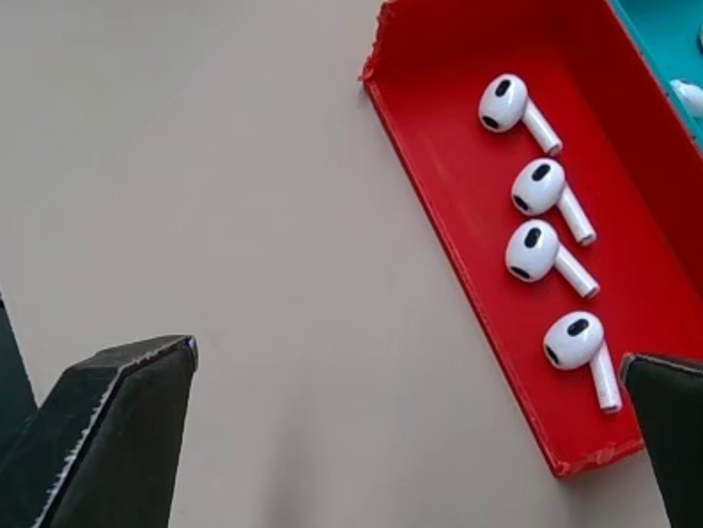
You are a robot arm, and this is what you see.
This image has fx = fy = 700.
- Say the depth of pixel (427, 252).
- 22.0 cm
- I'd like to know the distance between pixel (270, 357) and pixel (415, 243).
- 5.8 cm
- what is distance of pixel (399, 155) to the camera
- 23.2 cm
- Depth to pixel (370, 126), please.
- 23.7 cm
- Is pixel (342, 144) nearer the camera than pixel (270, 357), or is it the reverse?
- pixel (270, 357)
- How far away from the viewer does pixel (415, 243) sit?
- 22.0 cm
